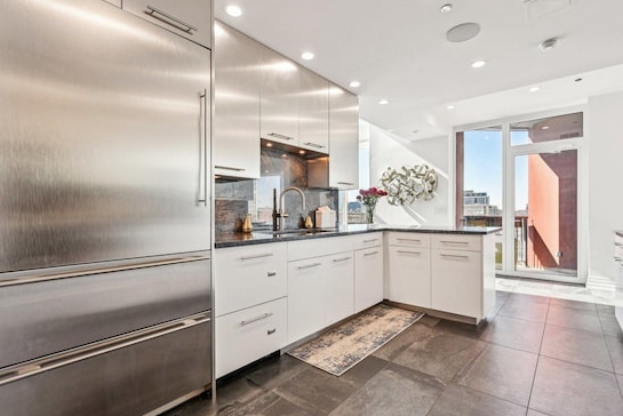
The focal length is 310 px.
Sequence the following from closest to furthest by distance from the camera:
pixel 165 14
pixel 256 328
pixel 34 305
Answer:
pixel 34 305, pixel 165 14, pixel 256 328

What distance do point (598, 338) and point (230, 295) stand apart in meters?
2.97

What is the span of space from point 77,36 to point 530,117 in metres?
5.73

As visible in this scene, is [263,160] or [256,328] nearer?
[256,328]

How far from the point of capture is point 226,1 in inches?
80.1

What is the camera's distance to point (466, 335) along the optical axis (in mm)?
2628

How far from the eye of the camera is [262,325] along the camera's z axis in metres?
2.05

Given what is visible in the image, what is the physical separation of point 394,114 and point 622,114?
110 inches

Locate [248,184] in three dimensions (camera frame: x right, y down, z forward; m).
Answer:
(-0.58, -0.21, 2.84)

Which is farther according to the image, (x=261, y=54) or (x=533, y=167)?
(x=533, y=167)

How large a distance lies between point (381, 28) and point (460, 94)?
5.81ft

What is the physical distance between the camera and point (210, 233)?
1751mm

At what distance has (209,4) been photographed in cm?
179

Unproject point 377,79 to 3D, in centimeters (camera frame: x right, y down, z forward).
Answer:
(68, -132, 320)

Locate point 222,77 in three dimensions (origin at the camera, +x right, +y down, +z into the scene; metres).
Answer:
(-0.63, -0.93, 2.19)

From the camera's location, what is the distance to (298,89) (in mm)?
2885

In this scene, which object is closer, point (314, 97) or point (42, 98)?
point (42, 98)

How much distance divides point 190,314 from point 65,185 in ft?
2.81

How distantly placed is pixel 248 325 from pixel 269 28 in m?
2.12

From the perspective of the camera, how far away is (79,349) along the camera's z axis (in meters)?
1.28

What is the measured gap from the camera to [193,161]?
1.70 metres

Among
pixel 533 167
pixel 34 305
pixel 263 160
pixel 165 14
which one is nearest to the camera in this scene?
pixel 34 305

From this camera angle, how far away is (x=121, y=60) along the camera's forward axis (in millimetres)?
1428
